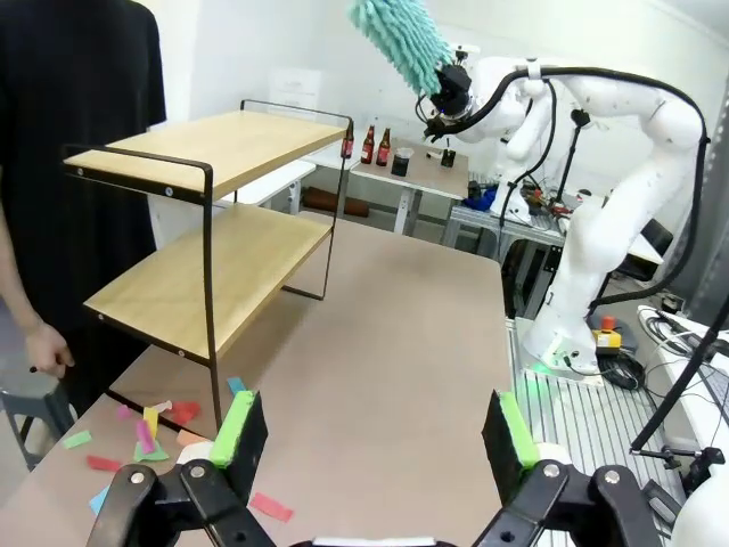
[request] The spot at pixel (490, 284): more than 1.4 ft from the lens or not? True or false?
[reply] True
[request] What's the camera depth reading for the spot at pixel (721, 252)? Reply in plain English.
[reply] The spot at pixel (721, 252) has a depth from the camera of 8.8 ft.
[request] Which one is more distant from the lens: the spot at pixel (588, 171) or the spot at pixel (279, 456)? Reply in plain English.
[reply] Of the spot at pixel (588, 171) and the spot at pixel (279, 456), the one sitting further away is the spot at pixel (588, 171).
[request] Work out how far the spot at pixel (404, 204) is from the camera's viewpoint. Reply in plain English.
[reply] The camera is separated from the spot at pixel (404, 204) by 6.9 ft.
